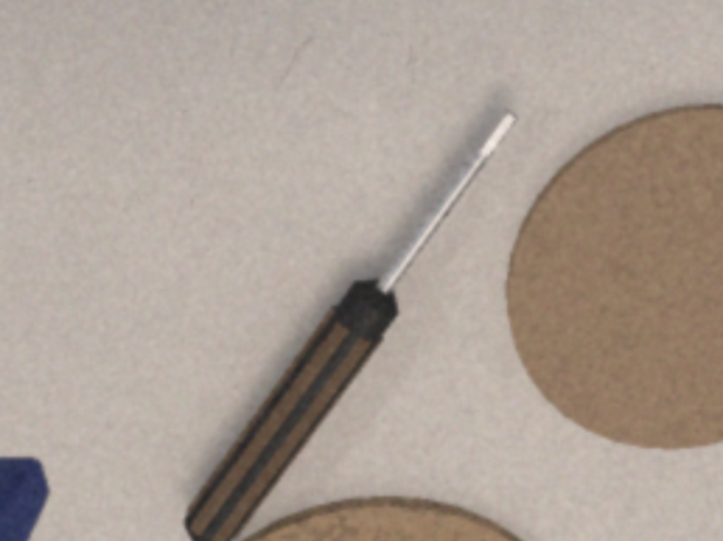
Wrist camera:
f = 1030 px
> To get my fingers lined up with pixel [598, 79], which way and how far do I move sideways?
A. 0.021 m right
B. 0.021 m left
A
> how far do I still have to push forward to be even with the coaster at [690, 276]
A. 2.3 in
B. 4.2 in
B
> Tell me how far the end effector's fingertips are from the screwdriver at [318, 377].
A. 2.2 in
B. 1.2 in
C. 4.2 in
C
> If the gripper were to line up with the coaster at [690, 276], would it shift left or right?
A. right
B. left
A
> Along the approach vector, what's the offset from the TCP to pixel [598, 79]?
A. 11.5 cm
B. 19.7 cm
A
